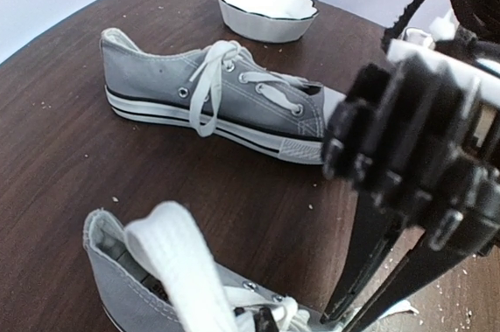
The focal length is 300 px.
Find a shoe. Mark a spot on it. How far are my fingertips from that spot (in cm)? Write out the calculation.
Where the fingertips would meet: pixel (251, 321), depth ~ 9.3 cm
Shoe: pixel (212, 89), depth ~ 21.0 cm
Forward = object depth - fingertip depth = 21.0 - 9.3 = 11.7 cm
Right of the fingertips ~ -2.7 cm
Down from the fingertips ~ -11.1 cm
Straight-line distance = sqrt(forward**2 + right**2 + down**2) = sqrt(11.7**2 + (-2.7)**2 + (-11.1)**2) = 16.4 cm
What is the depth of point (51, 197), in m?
0.198
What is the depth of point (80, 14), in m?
0.374
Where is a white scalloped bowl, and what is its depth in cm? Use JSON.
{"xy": [274, 9], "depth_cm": 40.3}
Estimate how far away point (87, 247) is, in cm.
11.3
